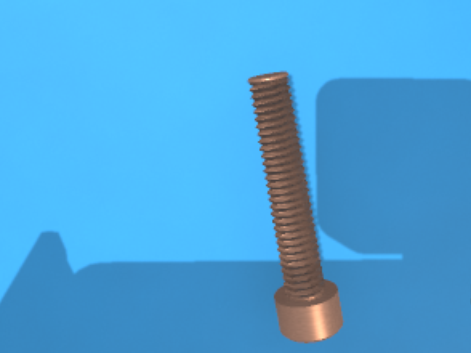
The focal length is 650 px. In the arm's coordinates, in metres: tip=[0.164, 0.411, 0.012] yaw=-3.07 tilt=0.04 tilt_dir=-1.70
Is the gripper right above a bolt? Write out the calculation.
Bolt: pixel (305, 286)
Spot straight below the gripper: (213, 200)
Error right in the image ~ 0.026 m
Error up in the image ~ -0.021 m
Image right, in the arm's axes = (cos(yaw), sin(yaw)) = (cos(-3.07), sin(-3.07)) = (-0.997, -0.072)
Image up, in the arm's axes = (-sin(yaw), cos(yaw)) = (0.072, -0.997)
Move = error right * image right + error up * image up = 0.026 * (-0.997, -0.072) + (-0.021) * (0.072, -0.997) = (-0.027, 0.019) m
Target = tip + move = (0.164, 0.411) + (-0.027, 0.019) = (0.137, 0.430) m
Length of the move = sqrt((-0.027)**2 + 0.019**2) = 0.033 m
Lined up (within 0.02 m)? 0.033 >= 0.02, so no
